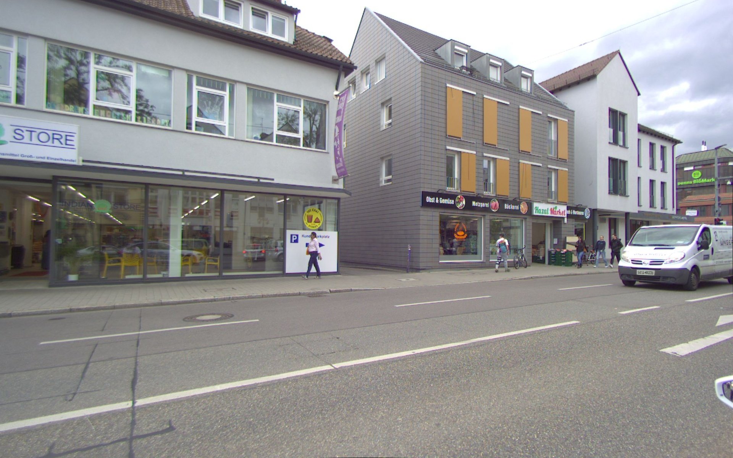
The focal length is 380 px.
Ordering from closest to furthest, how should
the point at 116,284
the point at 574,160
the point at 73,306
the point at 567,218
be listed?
the point at 73,306 → the point at 116,284 → the point at 567,218 → the point at 574,160

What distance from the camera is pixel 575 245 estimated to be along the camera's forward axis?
2014 centimetres

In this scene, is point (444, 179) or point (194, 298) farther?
point (444, 179)

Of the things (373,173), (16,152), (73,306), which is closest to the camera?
(73,306)

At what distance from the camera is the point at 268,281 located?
11793 millimetres

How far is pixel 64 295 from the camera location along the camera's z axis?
8.66 m

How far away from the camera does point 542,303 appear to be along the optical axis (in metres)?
8.07

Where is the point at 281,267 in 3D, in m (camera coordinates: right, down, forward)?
(-3.21, 1.25, 13.76)

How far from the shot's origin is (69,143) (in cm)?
970

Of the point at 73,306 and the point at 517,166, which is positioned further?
the point at 517,166

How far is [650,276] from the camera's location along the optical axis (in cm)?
1168

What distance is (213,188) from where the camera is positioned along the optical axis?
1347 cm

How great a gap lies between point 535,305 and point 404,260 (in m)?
9.70

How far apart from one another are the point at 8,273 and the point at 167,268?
535 centimetres

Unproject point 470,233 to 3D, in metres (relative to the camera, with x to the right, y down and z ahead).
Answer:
(5.25, 0.08, 19.51)

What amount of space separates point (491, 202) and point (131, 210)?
1532cm

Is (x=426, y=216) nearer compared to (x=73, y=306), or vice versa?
(x=73, y=306)

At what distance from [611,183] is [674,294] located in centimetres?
1882

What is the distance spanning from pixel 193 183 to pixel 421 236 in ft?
30.7

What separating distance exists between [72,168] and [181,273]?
13.3 ft

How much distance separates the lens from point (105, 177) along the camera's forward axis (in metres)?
11.0

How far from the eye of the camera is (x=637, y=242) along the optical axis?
12562mm

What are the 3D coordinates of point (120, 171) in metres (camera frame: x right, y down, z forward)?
(-6.69, -1.55, 10.12)
